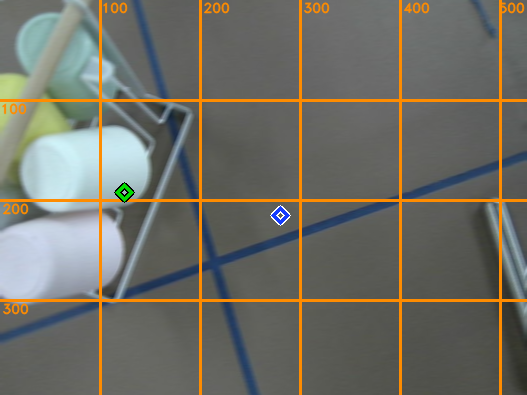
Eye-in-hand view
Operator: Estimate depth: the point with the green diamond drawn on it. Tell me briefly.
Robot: Looks like 35.3 centimetres.
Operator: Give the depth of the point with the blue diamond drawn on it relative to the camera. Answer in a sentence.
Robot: The point with the blue diamond drawn on it sits about 45.5 centimetres away.
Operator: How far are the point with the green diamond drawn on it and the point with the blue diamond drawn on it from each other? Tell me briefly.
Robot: approx 17.6 centimetres
